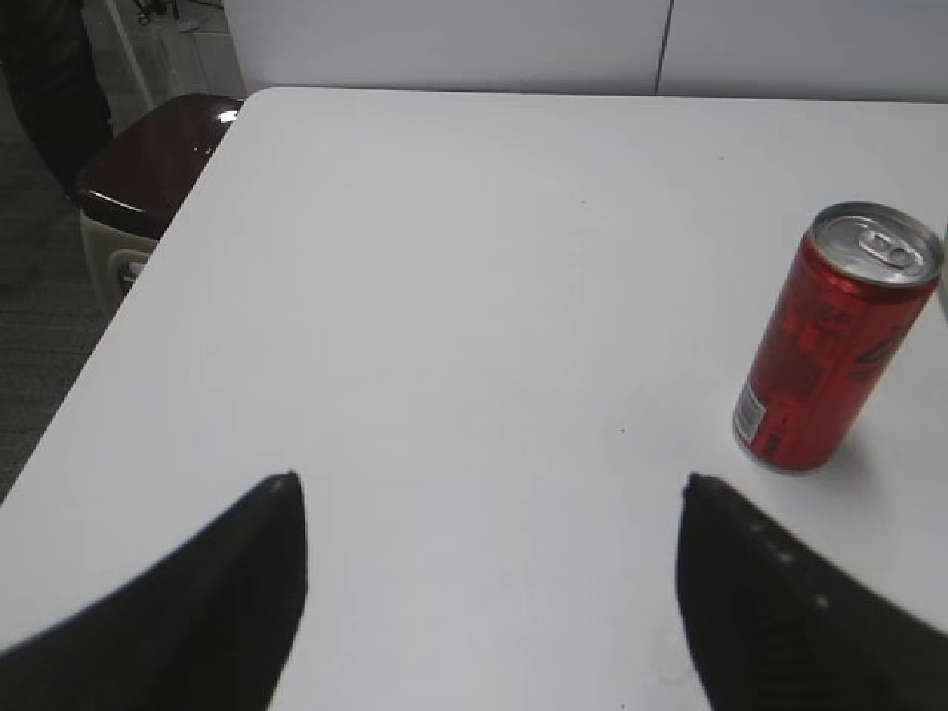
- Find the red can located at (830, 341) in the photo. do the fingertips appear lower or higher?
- In the photo, the fingertips appear lower than the red can located at (830, 341).
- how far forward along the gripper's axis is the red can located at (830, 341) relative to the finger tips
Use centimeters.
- 20.9 centimeters ahead.
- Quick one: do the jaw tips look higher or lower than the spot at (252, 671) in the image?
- In the image, the jaw tips appear higher than the spot at (252, 671).
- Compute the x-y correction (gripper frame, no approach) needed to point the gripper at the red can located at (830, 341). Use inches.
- The gripper should go 6.2 inches to the right and 1.8 inches down.
